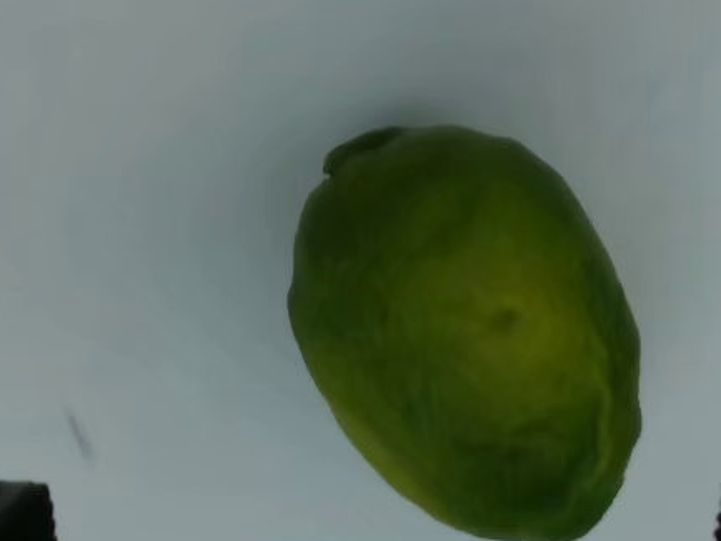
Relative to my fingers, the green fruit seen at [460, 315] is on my right.
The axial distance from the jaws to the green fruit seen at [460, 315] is 5 cm.
